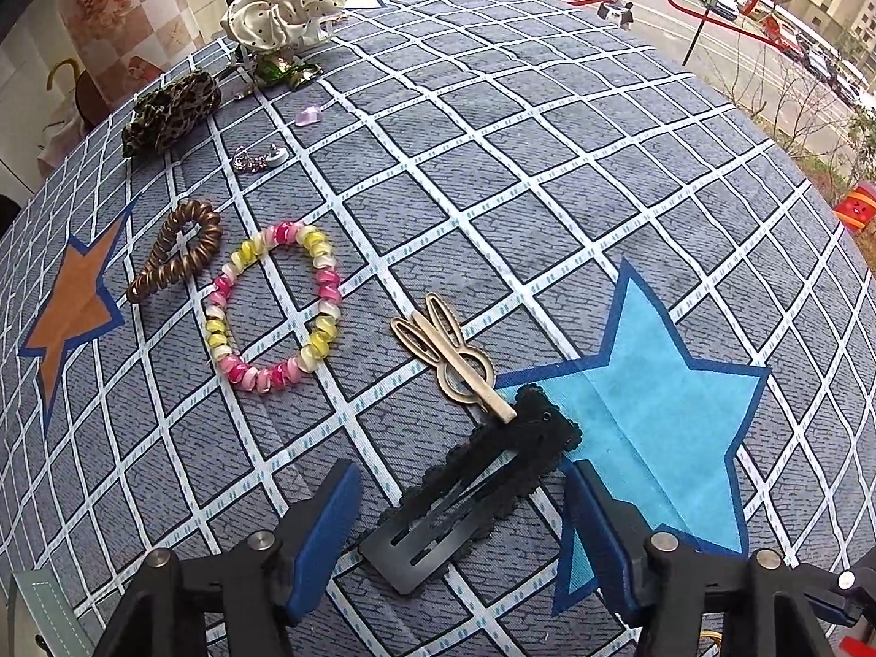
Query: What's the camera depth reading for the black clip at pixel (453,509)? Answer in inches. No need to be exact.
Result: 5
Query: What's the black clip at pixel (453,509)'s width? Answer in inches. No need to be exact.
Result: 1
